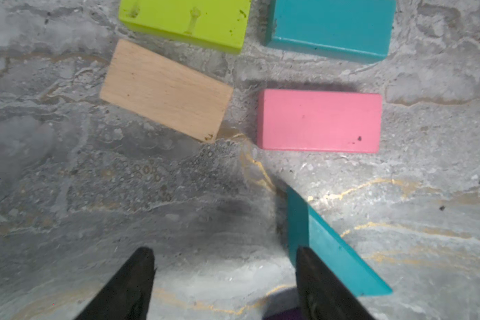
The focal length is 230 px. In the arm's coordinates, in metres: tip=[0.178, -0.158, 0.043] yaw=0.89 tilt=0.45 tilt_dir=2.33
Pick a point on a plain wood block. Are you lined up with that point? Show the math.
Plain wood block: pixel (156, 87)
Going straight down, the gripper lands at: (222, 224)
Offset right in the image ≈ -0.032 m
Offset up in the image ≈ 0.069 m
Image right, in the arm's axes = (cos(yaw), sin(yaw)) = (cos(0.89), sin(0.89)) = (0.629, 0.777)
Image up, in the arm's axes = (-sin(yaw), cos(yaw)) = (-0.777, 0.629)
Move = offset right × image right + offset up × image up = -0.032 × (0.629, 0.777) + 0.069 × (-0.777, 0.629) = (-0.074, 0.019) m
Target = tip + move = (0.178, -0.158) + (-0.074, 0.019) = (0.104, -0.139) m
Length of the move = √((-0.074)² + 0.019²) = 0.076 m
Lined up (within 0.02 m)? 0.076 ≥ 0.02, so no
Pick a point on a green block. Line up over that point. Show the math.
Green block: pixel (185, 4)
Going straight down, the gripper lands at: (222, 224)
Offset right in the image ≈ -0.017 m
Offset up in the image ≈ 0.106 m
Image right, in the arm's axes = (cos(yaw), sin(yaw)) = (cos(0.89), sin(0.89)) = (0.629, 0.777)
Image up, in the arm's axes = (-sin(yaw), cos(yaw)) = (-0.777, 0.629)
Move = offset right × image right + offset up × image up = -0.017 × (0.629, 0.777) + 0.106 × (-0.777, 0.629) = (-0.093, 0.053) m
Target = tip + move = (0.178, -0.158) + (-0.093, 0.053) = (0.085, -0.105) m
Length of the move = √((-0.093)² + 0.053²) = 0.107 m
Lined up already (within 0.02 m)? 0.107 ≥ 0.02, so no
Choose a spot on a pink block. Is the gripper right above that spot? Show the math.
Pink block: pixel (305, 119)
Going straight down, the gripper lands at: (222, 224)
Offset right in the image ≈ 0.041 m
Offset up in the image ≈ 0.055 m
Image right, in the arm's axes = (cos(yaw), sin(yaw)) = (cos(0.89), sin(0.89)) = (0.629, 0.777)
Image up, in the arm's axes = (-sin(yaw), cos(yaw)) = (-0.777, 0.629)
Move = offset right × image right + offset up × image up = 0.041 × (0.629, 0.777) + 0.055 × (-0.777, 0.629) = (-0.017, 0.066) m
Target = tip + move = (0.178, -0.158) + (-0.017, 0.066) = (0.161, -0.092) m
Length of the move = √((-0.017)² + 0.066²) = 0.068 m
Lined up (within 0.02 m)? 0.068 ≥ 0.02, so no
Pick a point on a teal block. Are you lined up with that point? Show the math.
Teal block: pixel (325, 20)
Going straight down, the gripper lands at: (222, 224)
Offset right in the image ≈ 0.051 m
Offset up in the image ≈ 0.101 m
Image right, in the arm's axes = (cos(yaw), sin(yaw)) = (cos(0.89), sin(0.89)) = (0.629, 0.777)
Image up, in the arm's axes = (-sin(yaw), cos(yaw)) = (-0.777, 0.629)
Move = offset right × image right + offset up × image up = 0.051 × (0.629, 0.777) + 0.101 × (-0.777, 0.629) = (-0.046, 0.103) m
Target = tip + move = (0.178, -0.158) + (-0.046, 0.103) = (0.132, -0.055) m
Length of the move = √((-0.046)² + 0.103²) = 0.113 m
Lined up (within 0.02 m)? 0.113 ≥ 0.02, so no
